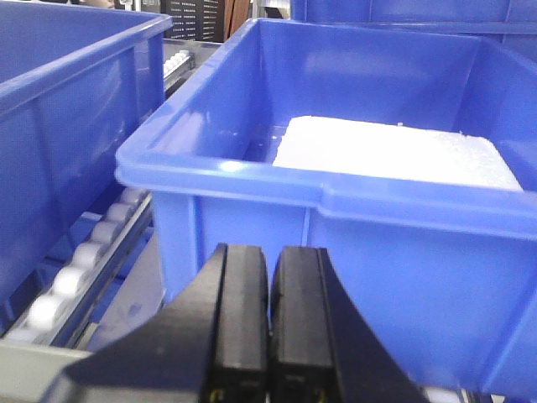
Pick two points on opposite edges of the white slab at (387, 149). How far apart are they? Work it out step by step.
Actual span: about 23.5 cm
Edges: (281, 139), (505, 162)
Span in the image = sqrt((505 - 281)^2 + (162 - 139)^2) = 225 px
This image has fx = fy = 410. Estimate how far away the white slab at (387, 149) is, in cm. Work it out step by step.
Distance from the camera = focal length * actual span / span in the image = 410 * 23.5 / 225 = 42.8 cm
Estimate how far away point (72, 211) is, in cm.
43.7
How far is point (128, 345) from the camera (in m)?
0.07
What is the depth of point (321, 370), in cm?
7.2
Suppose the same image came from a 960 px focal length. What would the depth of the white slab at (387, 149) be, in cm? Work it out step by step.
Distance from the camera = focal length * actual span / span in the image = 960 * 23.5 / 225 = 100.3 cm
